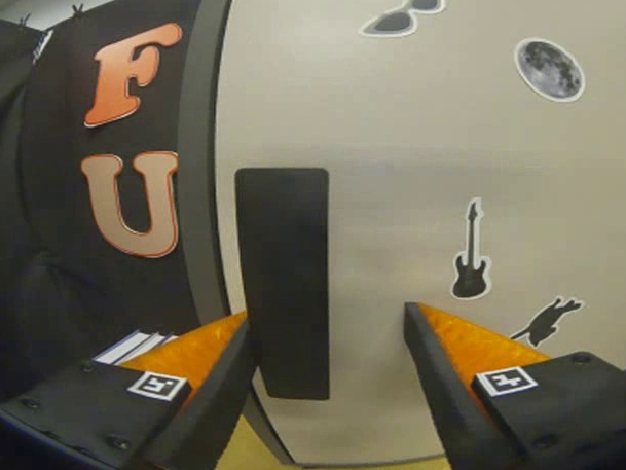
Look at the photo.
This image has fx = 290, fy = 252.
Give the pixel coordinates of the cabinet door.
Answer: <431, 153>
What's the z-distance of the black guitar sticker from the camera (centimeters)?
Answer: Somewhere near 14.0 cm.
